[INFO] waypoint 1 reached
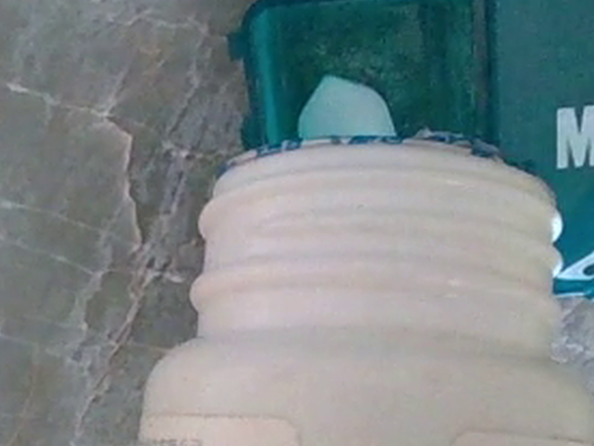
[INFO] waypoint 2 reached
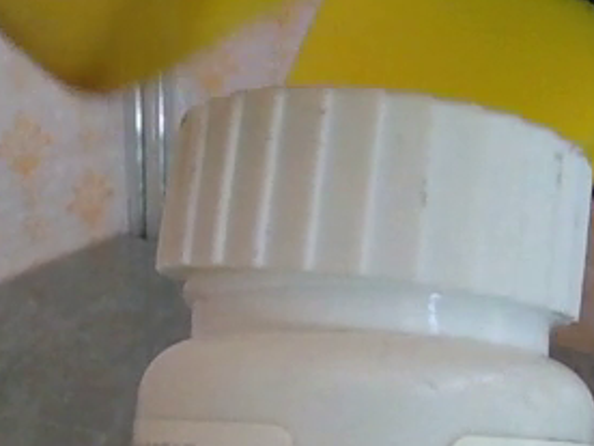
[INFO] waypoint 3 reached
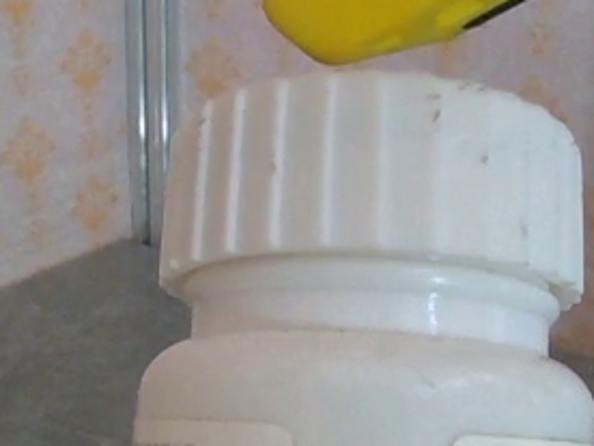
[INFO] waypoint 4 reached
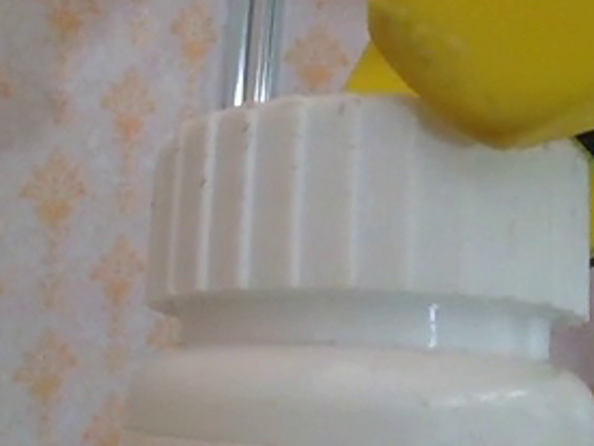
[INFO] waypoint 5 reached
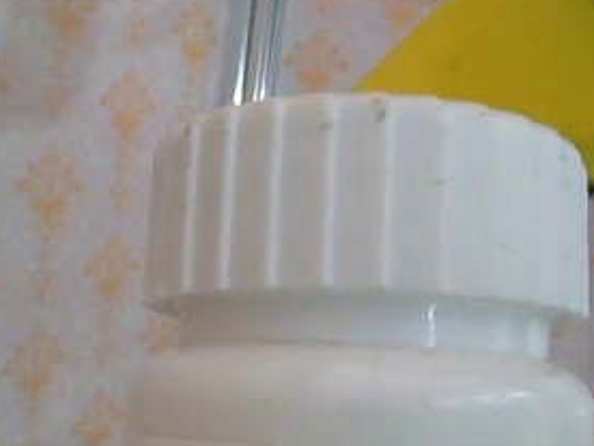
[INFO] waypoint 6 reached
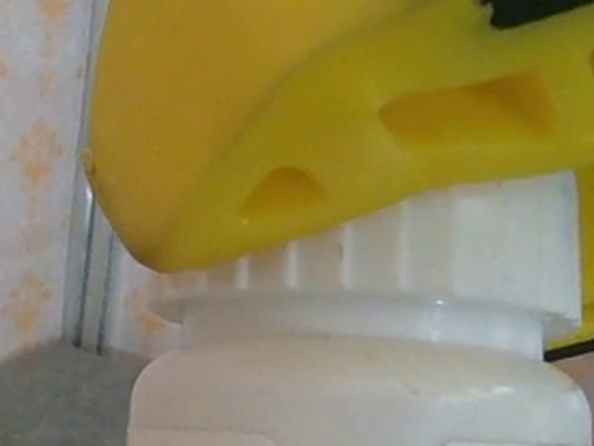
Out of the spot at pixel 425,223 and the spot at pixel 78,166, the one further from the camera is the spot at pixel 78,166.
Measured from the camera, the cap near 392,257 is 6.7 cm away.
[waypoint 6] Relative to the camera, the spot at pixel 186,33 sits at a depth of 6.4 cm.
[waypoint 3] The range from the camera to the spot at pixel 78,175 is 74.6 cm.
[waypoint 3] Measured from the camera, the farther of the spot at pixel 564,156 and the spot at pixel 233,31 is the spot at pixel 233,31.
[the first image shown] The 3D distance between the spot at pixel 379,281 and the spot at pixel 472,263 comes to 0.8 cm.
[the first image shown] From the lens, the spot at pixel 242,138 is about 11.8 cm away.
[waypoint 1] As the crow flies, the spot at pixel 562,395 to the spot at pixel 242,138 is 6.4 cm.
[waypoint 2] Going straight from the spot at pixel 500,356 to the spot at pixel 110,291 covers 62.7 cm.
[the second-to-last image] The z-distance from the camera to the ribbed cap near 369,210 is 6.2 cm.
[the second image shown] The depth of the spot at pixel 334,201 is 6.7 cm.
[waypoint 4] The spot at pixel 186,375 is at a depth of 6.6 cm.
